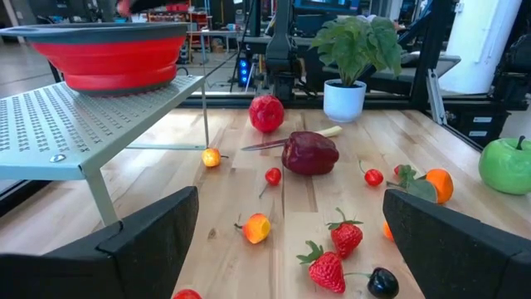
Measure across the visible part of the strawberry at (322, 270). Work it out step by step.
Physical span ≈ 3.1 cm
Opposite edges: (315, 282), (334, 253)
Apparent span = √((334 − 315)² + (282 − 253)²) = 35 px
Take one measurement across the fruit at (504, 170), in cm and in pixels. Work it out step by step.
Physical span ≈ 7.7 cm
Opposite edges: (504, 139), (504, 192)
Apparent span = 192 − 139 = 53 px
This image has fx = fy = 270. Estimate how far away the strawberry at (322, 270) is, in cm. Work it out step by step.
Distance = focal length × physical span / apparent span = 270 × 3.1 / 35 = 23.9 cm
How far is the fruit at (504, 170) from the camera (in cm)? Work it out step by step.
Distance = focal length × physical span / apparent span = 270 × 7.7 / 53 = 39.2 cm
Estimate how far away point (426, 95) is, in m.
0.742
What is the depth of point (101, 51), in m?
0.312
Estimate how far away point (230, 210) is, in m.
0.356
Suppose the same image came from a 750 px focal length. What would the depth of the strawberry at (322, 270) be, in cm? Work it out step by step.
Distance = focal length × physical span / apparent span = 750 × 3.1 / 35 = 66.4 cm
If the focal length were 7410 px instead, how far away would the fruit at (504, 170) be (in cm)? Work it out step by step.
Distance = focal length × physical span / apparent span = 7410 × 7.7 / 53 = 1076.5 cm
